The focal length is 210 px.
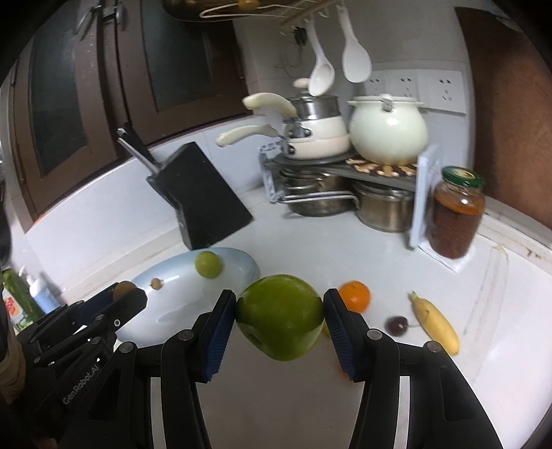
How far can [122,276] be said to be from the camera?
44.0 centimetres

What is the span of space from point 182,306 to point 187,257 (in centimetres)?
12.2

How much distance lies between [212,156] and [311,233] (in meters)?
0.32

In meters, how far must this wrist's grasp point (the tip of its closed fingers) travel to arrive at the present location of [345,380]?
0.15

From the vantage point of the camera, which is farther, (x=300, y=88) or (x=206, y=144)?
(x=206, y=144)

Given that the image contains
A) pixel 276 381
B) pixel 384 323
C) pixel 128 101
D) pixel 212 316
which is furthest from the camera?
pixel 128 101

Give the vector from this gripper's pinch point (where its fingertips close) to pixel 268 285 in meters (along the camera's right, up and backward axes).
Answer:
(-0.006, 0.011, 0.019)

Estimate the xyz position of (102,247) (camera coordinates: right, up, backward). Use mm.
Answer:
(-457, -25, -409)

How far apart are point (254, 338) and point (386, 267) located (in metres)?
0.28

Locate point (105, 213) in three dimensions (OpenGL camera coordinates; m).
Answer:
(-0.426, 0.059, -0.389)

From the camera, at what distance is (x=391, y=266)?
31.7cm

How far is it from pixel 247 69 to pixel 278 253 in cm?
53.8

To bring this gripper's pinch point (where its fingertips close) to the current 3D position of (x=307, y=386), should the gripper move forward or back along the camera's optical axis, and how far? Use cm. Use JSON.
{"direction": "forward", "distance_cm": 6.3}

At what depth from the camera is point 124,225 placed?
431mm

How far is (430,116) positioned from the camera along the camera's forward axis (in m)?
0.31

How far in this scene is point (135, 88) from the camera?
355 millimetres

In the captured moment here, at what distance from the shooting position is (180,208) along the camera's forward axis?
401 millimetres

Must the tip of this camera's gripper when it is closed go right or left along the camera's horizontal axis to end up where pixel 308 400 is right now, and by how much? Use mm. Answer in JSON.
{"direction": "right", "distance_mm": 30}

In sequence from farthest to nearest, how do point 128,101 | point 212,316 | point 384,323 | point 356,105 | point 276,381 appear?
point 128,101 > point 356,105 > point 384,323 > point 276,381 > point 212,316

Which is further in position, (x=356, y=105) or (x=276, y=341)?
(x=356, y=105)

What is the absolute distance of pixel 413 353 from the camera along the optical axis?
65 millimetres

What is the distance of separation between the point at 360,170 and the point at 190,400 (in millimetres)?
379

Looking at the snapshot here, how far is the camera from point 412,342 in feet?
0.66

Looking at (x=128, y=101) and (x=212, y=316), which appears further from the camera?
(x=128, y=101)

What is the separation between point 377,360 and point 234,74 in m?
0.70

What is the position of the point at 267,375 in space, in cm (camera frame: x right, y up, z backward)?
(-1.4, -16.2, -21.2)

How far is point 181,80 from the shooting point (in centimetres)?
42.4
